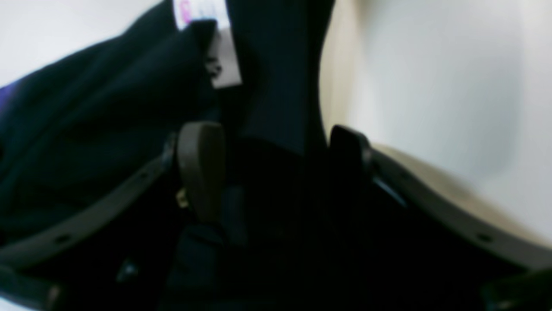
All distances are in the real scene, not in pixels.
Estimate the distance that separates the point at <187, 37> and the point at <155, 34>. No need to be exact.
Answer: 2 cm
Find the depth of the point at <487, 230>.
[A] 11 cm
[B] 5 cm
Answer: B
What's the camera's distance to the point at <381, 165>?
[A] 22 cm
[B] 8 cm
[C] 13 cm
[D] 5 cm
Answer: B
Need the closer of the point at <155, 34> and the point at <147, 185> to the camera.
[A] the point at <155, 34>
[B] the point at <147, 185>
Answer: B
